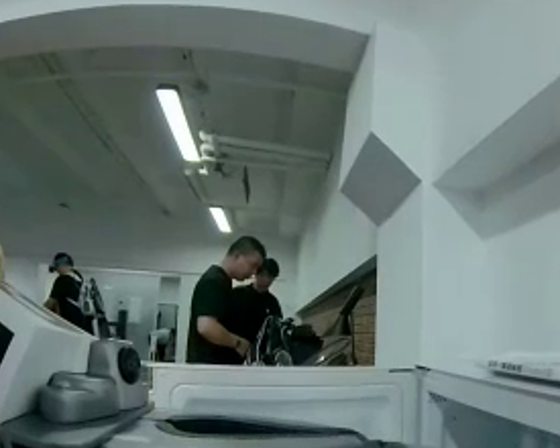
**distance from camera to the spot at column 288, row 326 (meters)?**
Around 1.740 meters.

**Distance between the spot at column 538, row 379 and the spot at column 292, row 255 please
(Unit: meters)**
Around 5.574 meters.

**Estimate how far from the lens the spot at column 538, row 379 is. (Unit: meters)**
Around 0.175 meters.

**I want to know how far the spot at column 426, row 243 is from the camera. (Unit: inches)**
Around 29.4 inches.

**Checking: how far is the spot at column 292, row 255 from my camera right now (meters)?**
Around 5.731 meters.

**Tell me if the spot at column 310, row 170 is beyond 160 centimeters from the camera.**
Yes.

